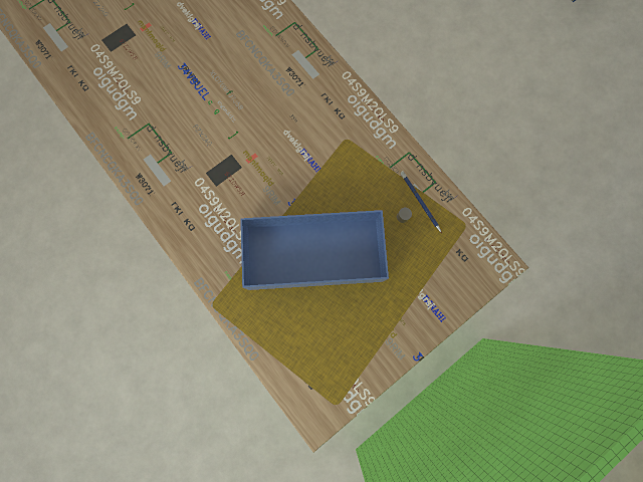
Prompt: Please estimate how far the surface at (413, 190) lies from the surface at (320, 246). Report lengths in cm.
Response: 21.9 centimeters.

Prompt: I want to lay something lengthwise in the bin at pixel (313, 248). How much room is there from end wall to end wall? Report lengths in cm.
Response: 25.4 centimeters.

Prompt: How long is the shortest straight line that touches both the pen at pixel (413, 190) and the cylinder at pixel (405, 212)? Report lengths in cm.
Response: 3.1 centimeters.

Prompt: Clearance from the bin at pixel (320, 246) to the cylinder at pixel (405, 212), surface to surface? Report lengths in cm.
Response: 4.0 centimeters.

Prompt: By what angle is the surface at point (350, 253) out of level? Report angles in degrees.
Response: 0°.

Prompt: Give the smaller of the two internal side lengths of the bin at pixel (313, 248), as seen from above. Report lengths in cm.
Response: 12.0 centimeters.

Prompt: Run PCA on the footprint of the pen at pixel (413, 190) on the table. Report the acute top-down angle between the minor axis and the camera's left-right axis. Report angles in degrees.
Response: 34°.

